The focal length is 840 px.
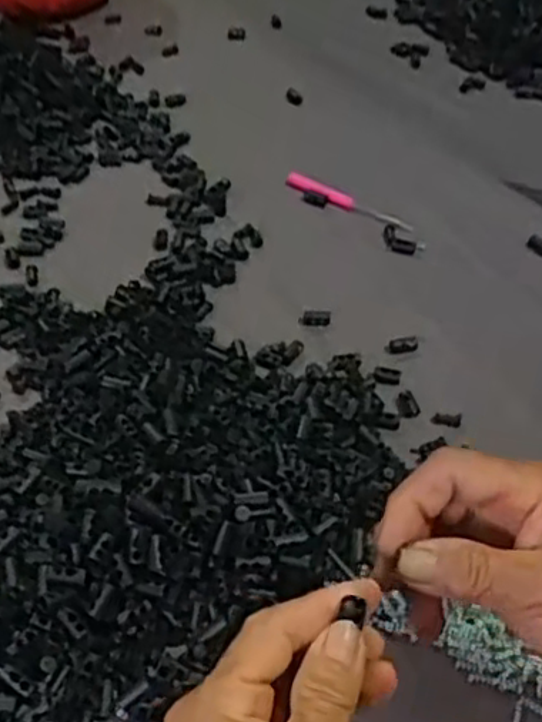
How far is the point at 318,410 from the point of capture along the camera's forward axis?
20.07 inches

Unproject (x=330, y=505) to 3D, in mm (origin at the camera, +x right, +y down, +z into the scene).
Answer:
(32, 79, 443)

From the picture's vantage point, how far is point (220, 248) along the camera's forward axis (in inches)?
26.01

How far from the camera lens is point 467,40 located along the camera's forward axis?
1.004 m

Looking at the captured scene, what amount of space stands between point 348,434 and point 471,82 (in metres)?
0.600

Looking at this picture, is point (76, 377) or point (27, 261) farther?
point (27, 261)

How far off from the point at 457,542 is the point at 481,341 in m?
0.328

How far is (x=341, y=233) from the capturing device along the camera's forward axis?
27.26 inches

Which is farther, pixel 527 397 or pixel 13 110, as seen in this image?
pixel 13 110

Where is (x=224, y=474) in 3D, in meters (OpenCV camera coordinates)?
(-0.025, 0.062, 0.446)

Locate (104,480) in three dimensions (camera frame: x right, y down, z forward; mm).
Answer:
(-85, 62, 422)

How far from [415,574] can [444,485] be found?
35 millimetres

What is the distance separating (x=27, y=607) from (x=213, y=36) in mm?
717

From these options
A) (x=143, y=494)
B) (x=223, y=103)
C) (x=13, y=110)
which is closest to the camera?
(x=143, y=494)

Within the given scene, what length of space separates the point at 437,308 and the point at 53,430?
316 millimetres

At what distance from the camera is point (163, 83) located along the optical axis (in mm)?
865

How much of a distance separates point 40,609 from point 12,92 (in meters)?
0.549

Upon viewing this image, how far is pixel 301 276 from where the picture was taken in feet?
2.182

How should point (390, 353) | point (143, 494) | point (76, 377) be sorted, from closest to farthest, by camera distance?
point (143, 494) → point (76, 377) → point (390, 353)

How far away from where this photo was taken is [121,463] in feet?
1.471

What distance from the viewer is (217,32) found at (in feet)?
3.127

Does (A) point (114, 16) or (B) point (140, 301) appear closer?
(B) point (140, 301)

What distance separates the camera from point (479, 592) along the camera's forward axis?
0.298 meters
